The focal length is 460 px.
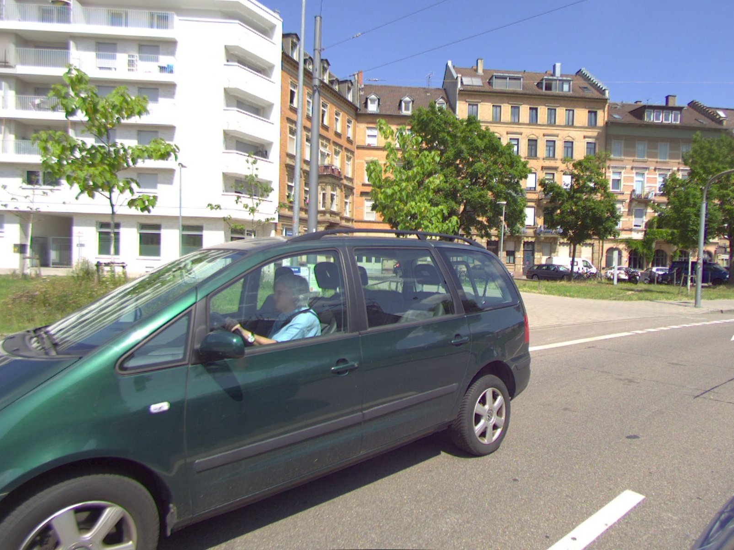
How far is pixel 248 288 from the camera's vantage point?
2487 millimetres

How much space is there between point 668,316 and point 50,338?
1697cm

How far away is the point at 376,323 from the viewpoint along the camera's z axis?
4.15 metres

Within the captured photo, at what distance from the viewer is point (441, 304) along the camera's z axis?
144 inches

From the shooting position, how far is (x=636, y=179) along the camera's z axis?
4717cm

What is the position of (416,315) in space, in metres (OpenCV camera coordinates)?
(0.42, 0.33, 3.84)

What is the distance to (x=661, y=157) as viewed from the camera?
4717 centimetres

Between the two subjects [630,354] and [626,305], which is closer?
[630,354]

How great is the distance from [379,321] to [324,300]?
110 centimetres

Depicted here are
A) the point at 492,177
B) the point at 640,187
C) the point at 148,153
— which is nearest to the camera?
the point at 148,153

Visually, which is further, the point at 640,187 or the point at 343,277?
the point at 640,187

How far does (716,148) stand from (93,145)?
117ft

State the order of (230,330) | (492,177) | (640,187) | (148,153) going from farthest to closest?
1. (640,187)
2. (492,177)
3. (148,153)
4. (230,330)

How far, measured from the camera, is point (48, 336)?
8.93ft

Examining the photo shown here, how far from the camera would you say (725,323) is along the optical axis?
13.0m

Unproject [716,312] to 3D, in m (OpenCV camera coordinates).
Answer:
(13.16, 1.38, 16.73)

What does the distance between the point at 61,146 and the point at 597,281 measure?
109 feet

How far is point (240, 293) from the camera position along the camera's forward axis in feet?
8.49

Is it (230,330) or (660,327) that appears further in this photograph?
(660,327)

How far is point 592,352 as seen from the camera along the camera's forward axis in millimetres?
8280

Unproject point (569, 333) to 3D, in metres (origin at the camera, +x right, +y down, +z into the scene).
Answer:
(4.82, 1.35, 10.73)

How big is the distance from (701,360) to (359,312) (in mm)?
6542

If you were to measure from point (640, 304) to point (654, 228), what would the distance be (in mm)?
34529
